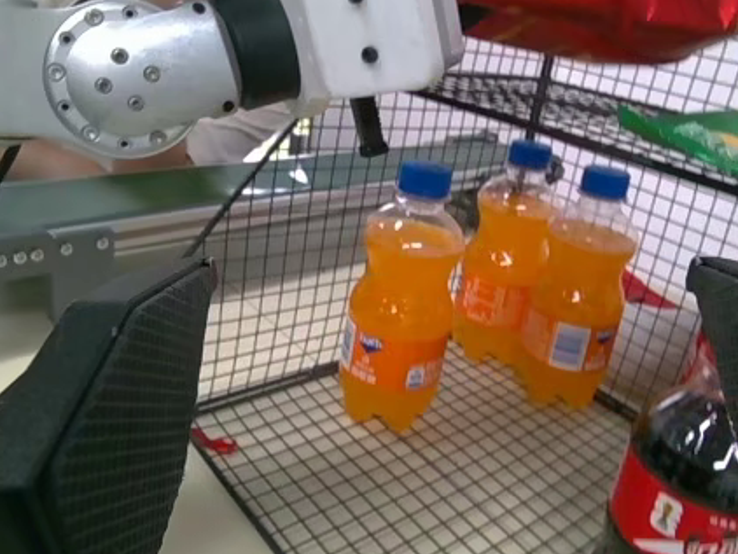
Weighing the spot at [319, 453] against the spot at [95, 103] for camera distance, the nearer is the spot at [95, 103].
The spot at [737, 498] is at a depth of 257 mm.
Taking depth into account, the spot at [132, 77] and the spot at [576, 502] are 313 mm apart.
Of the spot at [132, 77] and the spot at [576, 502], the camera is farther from the spot at [576, 502].
